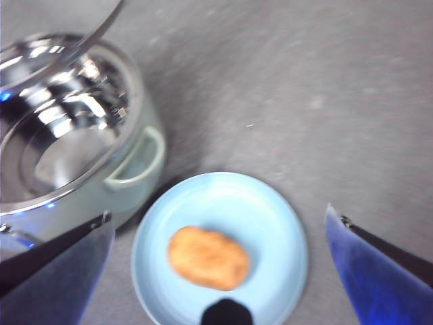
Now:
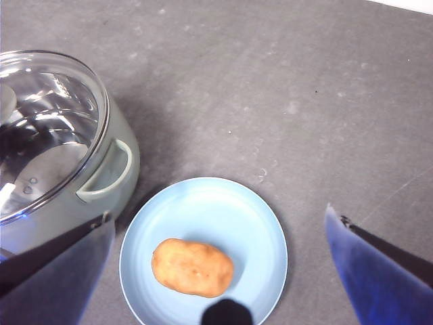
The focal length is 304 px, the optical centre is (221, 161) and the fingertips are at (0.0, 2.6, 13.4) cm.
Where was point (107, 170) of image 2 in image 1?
[135, 159]
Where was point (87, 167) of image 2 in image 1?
[117, 155]
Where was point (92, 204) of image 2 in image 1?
[120, 192]
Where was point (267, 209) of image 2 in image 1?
[286, 208]
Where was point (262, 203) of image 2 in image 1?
[281, 202]
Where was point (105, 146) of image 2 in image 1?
[135, 134]
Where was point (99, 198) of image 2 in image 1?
[126, 188]
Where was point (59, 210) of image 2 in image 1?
[85, 199]
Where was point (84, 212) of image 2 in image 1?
[109, 201]
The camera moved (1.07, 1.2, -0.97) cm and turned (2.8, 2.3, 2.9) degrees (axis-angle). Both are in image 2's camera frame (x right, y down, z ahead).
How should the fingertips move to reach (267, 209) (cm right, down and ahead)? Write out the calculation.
Same point in image 1: (286, 208)
Lens distortion: small
With the camera's turn undone = (286, 208) rotated by (-2.8, -2.3, -2.9) degrees = (277, 220)
Disparity in y = 220 - 209 = 11 px
Pixels from centre = 220 - 161 = 59 px
Depth = (focal length × move down - pixels from centre × move ahead) / disparity = (304 × 1.2 - 59 × (-0.97)) / 11 = (364.8 - (-57.23)) / 11 = 422.03 / 11 = 38.4 cm
Right of the camera = (x - centre x) × depth / focal length = (267 - 221) × 38.4 / 304 = 5.8 cm
Down from the camera = (y - centre y) × depth / focal length = (209 - 161) × 38.4 / 304 = 6.1 cm
Offset = (right, down, depth) - fingertips = (5.8, 6.1, 38.4) - (0.0, 2.6, 13.4) = (5.8, 3.5, 25.0) cm
Between the fingers? no
